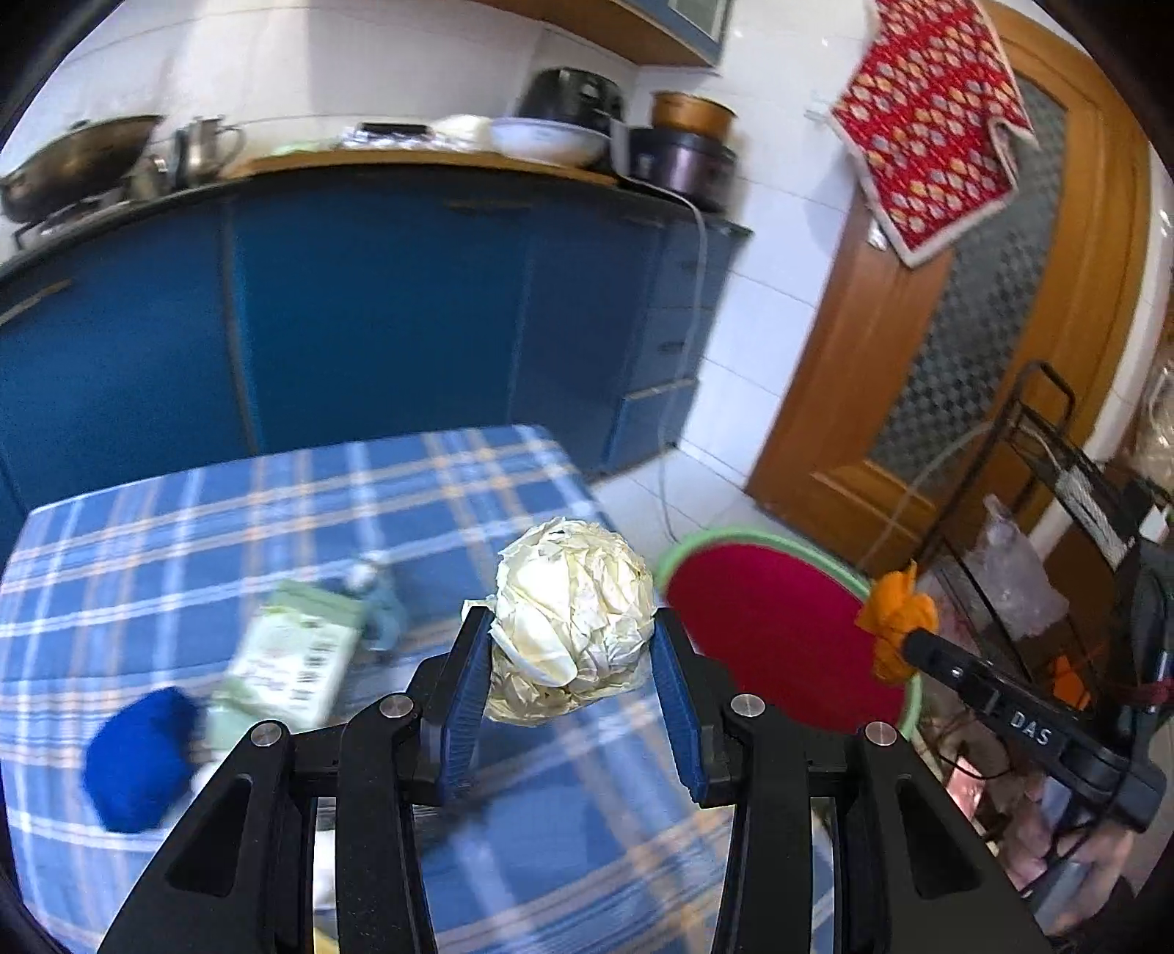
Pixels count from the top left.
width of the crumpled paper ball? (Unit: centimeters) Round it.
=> Approximately 4 centimetres.
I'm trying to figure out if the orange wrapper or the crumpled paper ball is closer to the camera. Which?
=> The crumpled paper ball.
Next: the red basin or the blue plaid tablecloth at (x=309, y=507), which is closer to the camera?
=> The blue plaid tablecloth.
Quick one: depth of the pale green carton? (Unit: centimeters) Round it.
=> Approximately 17 centimetres.
